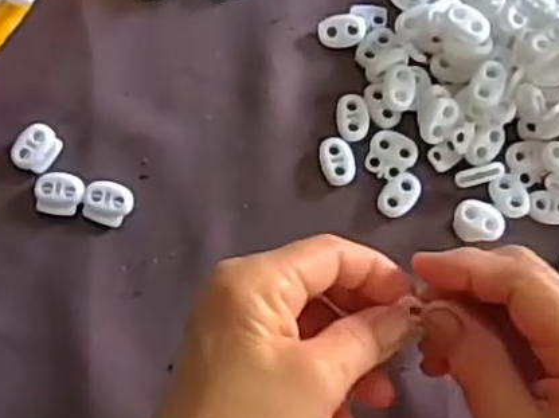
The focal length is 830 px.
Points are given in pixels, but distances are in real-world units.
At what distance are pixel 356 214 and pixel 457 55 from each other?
0.284ft

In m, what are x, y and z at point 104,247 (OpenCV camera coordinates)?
(-0.079, 0.018, 0.376)

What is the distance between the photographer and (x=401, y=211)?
0.38 metres

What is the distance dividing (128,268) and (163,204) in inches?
1.31

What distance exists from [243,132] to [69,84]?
3.41 inches

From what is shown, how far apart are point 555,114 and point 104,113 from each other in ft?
0.68

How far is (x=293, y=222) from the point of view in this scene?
1.252 feet

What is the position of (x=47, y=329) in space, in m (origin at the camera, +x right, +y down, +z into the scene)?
(-0.102, 0.053, 0.365)

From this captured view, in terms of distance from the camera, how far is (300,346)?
276mm

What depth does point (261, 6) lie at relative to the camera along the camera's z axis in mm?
405

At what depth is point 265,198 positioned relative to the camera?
15.12 inches

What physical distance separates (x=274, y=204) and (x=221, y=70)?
7.1 centimetres

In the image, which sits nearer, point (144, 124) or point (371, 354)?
point (371, 354)

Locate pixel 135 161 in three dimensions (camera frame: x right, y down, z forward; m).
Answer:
(-0.067, -0.022, 0.387)

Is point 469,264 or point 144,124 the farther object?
point 144,124

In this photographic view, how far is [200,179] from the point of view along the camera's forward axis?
386 mm

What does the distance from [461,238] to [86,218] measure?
17.1 cm

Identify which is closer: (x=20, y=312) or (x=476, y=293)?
(x=476, y=293)

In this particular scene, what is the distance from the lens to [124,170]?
1.263 ft

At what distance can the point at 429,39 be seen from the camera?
1.289ft

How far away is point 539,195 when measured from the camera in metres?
0.38
